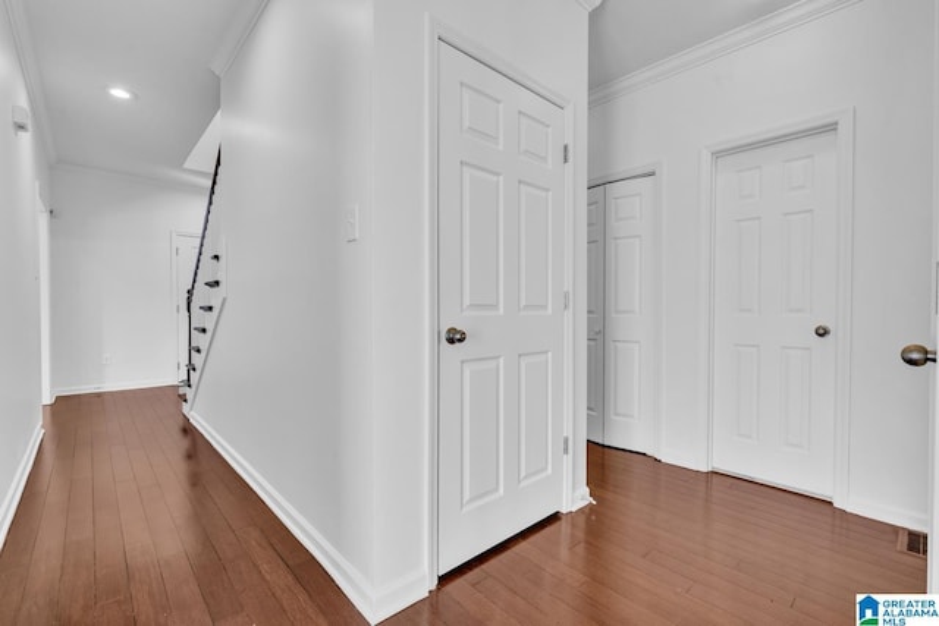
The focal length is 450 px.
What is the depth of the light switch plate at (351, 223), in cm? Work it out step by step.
Edges: (352, 204), (351, 242)
Real span ≈ 13.2 cm
Span in pixels = √((352 − 351)² + (242 − 204)²) = 38 px
Distance from the camera = focal length × real span / span in pixels = 450 × 13.2 / 38 = 156.3 cm
